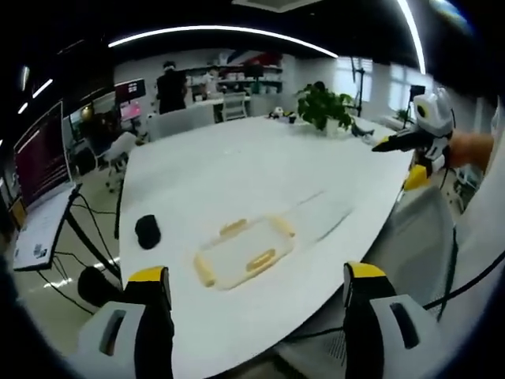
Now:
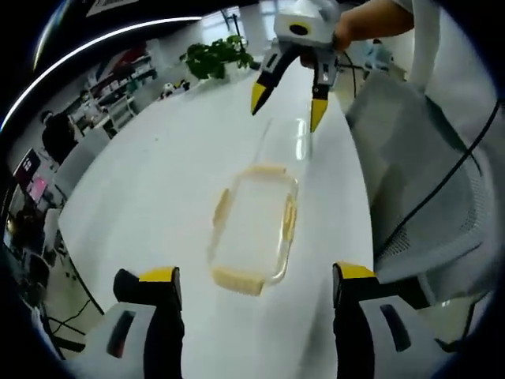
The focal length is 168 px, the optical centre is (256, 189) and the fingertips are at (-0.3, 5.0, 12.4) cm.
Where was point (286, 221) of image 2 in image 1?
[254, 262]
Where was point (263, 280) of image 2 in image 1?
[215, 281]
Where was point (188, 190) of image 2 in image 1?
[228, 203]
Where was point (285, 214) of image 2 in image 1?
[258, 257]
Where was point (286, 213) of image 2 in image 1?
[259, 257]
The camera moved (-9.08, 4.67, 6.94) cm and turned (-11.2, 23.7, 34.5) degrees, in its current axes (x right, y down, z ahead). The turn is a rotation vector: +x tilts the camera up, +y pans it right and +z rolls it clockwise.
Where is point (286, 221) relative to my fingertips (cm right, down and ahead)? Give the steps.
Match in image 1: (254, 262)
Lens distortion: small
Without the rotation = (254, 262) rotated by (11.2, -23.7, -34.5) degrees = (220, 238)
Parallax in x = 220 - 286 = -66 px
Pixels from centre = 220 - 256 = -36 px
Depth = (focal length * move right - pixels from centre * move ahead) / parallax = (168 * (-9.08) - (-36) * 6.94) / (-66) = (-1525.44 - (-249.84)) / (-66) = -1275.6 / (-66) = 19.3 cm
Right of the camera = (x - centre x) * depth / focal length = (286 - 256) * 19.3 / 168 = 3.4 cm
Down from the camera = (y - centre y) * depth / focal length = (221 - 189) * 19.3 / 168 = 3.7 cm
Offset = (right, down, depth) - fingertips = (3.4, 3.7, 19.3) - (-0.3, 5.0, 12.4) = (3.7, -1.3, 6.9) cm
Would the fingertips close on that exact spot? no
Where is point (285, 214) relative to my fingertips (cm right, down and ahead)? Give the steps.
Match in image 1: (258, 257)
Lens distortion: small
Without the rotation = (258, 257) rotated by (11.2, -23.7, -34.5) degrees = (220, 232)
Parallax in x = 220 - 285 = -65 px
Pixels from centre = 220 - 256 = -36 px
Depth = (focal length * move right - pixels from centre * move ahead) / parallax = (168 * (-9.08) - (-36) * 6.94) / (-65) = (-1525.44 - (-249.84)) / (-65) = -1275.6 / (-65) = 19.6 cm
Right of the camera = (x - centre x) * depth / focal length = (285 - 256) * 19.6 / 168 = 3.4 cm
Down from the camera = (y - centre y) * depth / focal length = (214 - 189) * 19.6 / 168 = 2.9 cm
Offset = (right, down, depth) - fingertips = (3.4, 2.9, 19.6) - (-0.3, 5.0, 12.4) = (3.7, -2.1, 7.2) cm
Would the fingertips close on that exact spot? no
